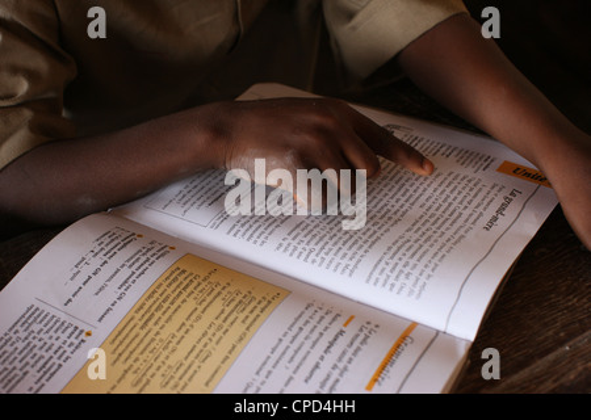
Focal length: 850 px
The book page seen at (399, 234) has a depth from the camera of 48.0 cm.
